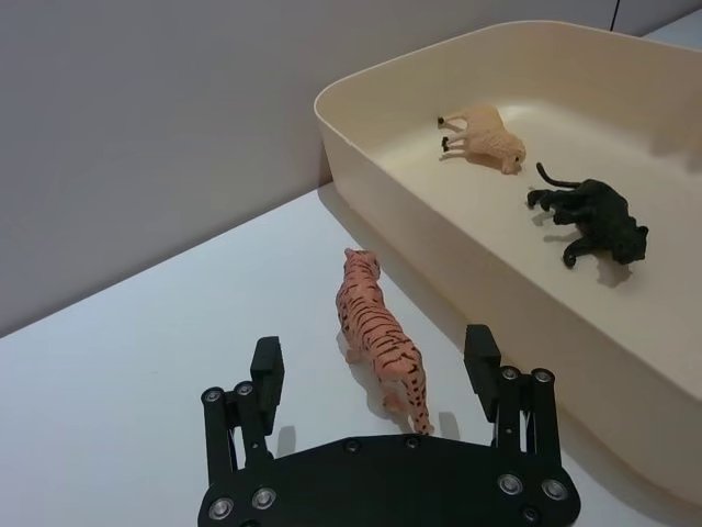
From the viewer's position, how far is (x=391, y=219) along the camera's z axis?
11.41 inches

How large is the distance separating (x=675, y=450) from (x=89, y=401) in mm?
301

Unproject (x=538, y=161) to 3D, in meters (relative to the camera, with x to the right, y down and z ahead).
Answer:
(0.165, -0.091, 0.377)

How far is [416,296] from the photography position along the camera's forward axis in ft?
0.957

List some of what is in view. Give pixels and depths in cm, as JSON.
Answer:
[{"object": "tiger", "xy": [378, 346], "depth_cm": 20.9}]

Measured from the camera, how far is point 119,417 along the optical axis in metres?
0.248

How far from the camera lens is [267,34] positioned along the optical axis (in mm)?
276

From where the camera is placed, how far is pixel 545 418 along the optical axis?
0.470 ft

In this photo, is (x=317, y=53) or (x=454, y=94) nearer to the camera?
(x=317, y=53)

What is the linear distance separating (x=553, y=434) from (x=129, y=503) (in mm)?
203

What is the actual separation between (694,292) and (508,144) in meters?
0.176

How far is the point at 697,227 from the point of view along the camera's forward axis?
0.966 ft

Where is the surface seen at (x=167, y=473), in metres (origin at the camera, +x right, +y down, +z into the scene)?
(-0.096, 0.109, 0.224)

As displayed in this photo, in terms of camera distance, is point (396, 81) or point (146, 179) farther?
point (396, 81)

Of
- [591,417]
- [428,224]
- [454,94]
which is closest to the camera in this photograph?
[591,417]

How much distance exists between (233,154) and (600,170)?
29.8 cm

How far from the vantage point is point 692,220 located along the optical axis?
0.986 ft

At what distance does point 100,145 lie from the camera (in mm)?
259
